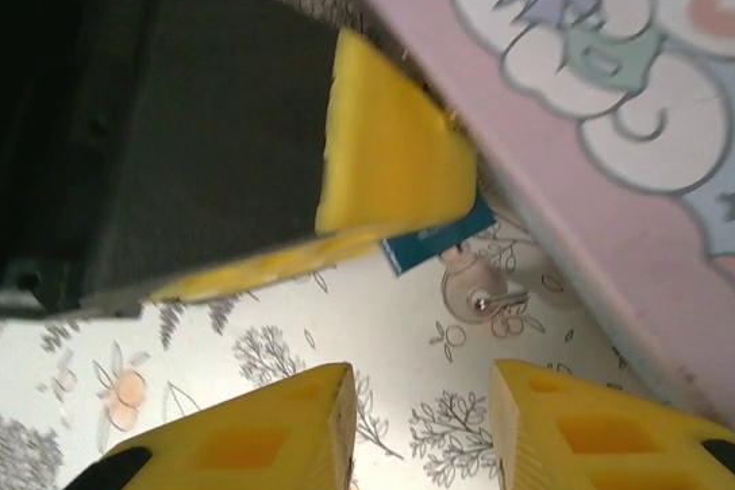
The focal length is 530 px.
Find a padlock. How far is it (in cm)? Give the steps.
Position in the image: (477, 286)
Endpoints: (453, 314), (492, 266)
Size in the image = sqrt((492 - 453)^2 + (314 - 266)^2) = 62 px
True size ≈ 1.8 cm
Depth = focal length * true size / size in the image = 530 * 1.8 / 62 = 15.4 cm
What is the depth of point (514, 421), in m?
0.074
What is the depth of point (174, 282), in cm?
7.9
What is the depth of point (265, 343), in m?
0.160
